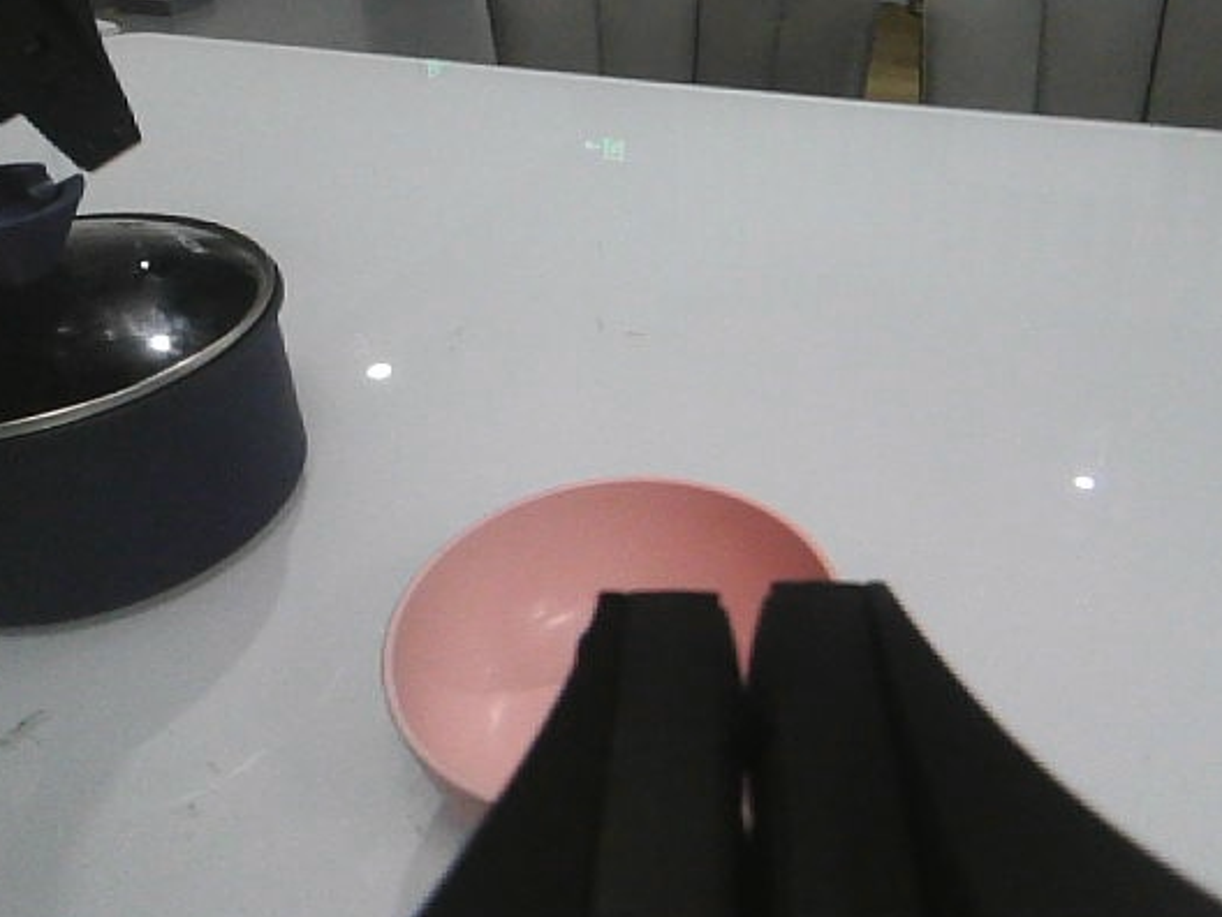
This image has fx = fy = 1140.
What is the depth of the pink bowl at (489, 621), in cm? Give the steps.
Actual span ≈ 13.4 cm
Edge pixels: (393, 712), (764, 507)
Apparent span = √((764 - 393)² + (712 - 507)²) = 424 px
Depth = focal length × actual span / apparent span = 1140 × 13.4 / 424 = 36.0 cm
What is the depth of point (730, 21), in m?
1.351
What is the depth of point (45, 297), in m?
0.436
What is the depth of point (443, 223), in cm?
70.8
